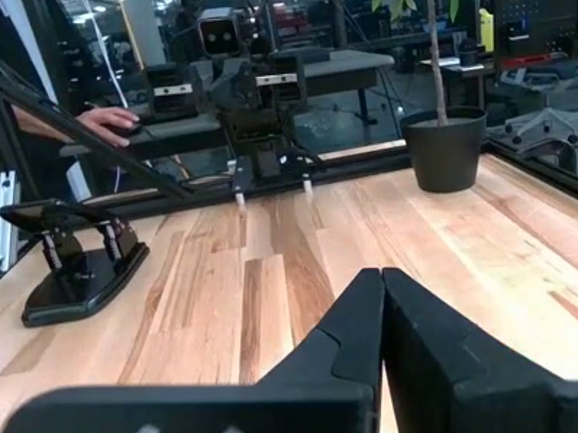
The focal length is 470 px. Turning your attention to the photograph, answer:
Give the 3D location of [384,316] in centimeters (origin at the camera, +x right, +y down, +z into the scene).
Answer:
(1.7, 1.8, 8.2)

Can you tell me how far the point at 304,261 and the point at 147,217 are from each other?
329mm

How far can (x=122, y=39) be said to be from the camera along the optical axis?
3466mm

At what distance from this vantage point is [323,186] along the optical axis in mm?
733

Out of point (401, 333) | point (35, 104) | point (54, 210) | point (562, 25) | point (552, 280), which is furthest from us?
point (562, 25)

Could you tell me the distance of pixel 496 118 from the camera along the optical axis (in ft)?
11.528

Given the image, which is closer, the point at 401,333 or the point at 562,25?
the point at 401,333

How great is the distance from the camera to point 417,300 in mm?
83

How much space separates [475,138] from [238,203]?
14.03 inches

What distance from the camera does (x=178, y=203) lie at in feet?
2.449

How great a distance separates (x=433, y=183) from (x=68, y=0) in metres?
3.559

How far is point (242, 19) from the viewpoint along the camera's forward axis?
21.27 inches

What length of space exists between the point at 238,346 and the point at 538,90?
3.716 meters

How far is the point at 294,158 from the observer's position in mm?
772

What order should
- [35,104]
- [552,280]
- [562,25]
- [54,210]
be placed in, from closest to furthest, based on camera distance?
[552,280], [54,210], [35,104], [562,25]

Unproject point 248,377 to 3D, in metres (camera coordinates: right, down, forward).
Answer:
(-0.030, 0.122, 0.362)

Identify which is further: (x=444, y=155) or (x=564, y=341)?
(x=444, y=155)

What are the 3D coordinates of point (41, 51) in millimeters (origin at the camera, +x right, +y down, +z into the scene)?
(-1699, -1144, 3383)

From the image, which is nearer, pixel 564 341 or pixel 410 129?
pixel 564 341

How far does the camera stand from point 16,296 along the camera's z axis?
1.864 feet

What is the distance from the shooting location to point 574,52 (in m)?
2.072

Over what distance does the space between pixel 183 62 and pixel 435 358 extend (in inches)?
23.18

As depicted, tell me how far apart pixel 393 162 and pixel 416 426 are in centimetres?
70.6
